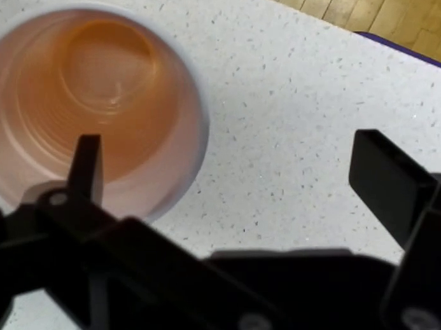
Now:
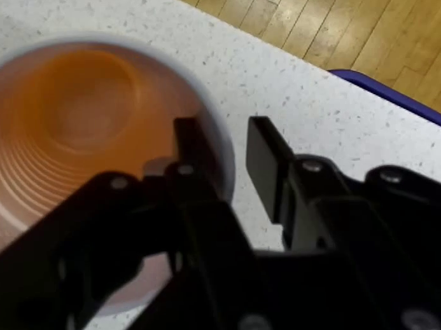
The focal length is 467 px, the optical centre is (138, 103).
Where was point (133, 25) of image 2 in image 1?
out of view
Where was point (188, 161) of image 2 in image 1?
on the gripper
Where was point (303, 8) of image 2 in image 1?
out of view
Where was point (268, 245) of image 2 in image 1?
[282, 188]
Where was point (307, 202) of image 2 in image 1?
on the gripper
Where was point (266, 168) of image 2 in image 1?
on the gripper
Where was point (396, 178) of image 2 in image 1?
on the gripper
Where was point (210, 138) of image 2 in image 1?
moved
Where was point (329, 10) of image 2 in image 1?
out of view
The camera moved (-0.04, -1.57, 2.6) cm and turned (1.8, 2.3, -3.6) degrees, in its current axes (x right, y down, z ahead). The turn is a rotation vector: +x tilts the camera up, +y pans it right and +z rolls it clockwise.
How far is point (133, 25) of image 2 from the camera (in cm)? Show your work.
Match in image 1: out of view, so can't triangulate
Estimated depth ≈ 25.1 cm
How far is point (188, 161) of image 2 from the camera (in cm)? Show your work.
Match in image 1: it moves with the camera, so can't triangulate
Estimated depth ≈ 13.4 cm
